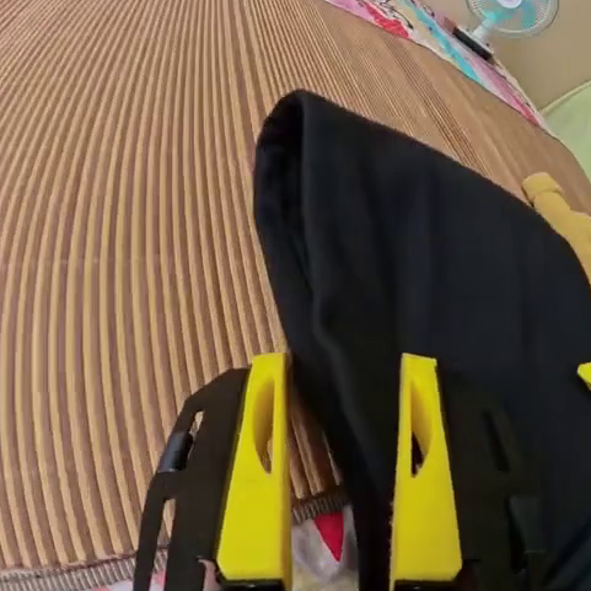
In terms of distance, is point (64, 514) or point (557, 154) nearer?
point (64, 514)

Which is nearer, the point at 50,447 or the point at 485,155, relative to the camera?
the point at 50,447

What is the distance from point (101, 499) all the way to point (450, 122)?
0.692 metres

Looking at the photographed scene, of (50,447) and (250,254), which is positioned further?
(250,254)

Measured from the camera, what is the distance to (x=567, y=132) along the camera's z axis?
1.732m

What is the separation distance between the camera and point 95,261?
17.7cm

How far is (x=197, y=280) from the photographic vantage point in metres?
0.196

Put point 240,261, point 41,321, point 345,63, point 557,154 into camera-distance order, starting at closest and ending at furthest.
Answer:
1. point 41,321
2. point 240,261
3. point 345,63
4. point 557,154

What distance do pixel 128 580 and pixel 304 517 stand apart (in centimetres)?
9.2

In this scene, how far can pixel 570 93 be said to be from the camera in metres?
1.678

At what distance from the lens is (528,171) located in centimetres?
67.0

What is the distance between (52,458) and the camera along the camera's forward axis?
0.411 ft

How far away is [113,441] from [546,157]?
1164 mm

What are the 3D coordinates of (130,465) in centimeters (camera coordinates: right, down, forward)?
(-7.7, 7.2, 13.7)

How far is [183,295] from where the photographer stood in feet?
0.619

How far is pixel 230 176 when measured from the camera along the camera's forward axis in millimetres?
245

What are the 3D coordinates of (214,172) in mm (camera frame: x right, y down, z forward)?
(-58, -87, 242)

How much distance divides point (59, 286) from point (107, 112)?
150mm

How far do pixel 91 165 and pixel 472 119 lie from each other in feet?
2.354

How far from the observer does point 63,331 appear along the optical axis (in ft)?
0.506

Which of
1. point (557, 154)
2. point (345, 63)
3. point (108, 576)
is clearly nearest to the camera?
point (108, 576)

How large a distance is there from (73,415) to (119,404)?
0.023 m

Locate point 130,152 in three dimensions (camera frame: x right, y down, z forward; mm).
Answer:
(-113, -100, 221)
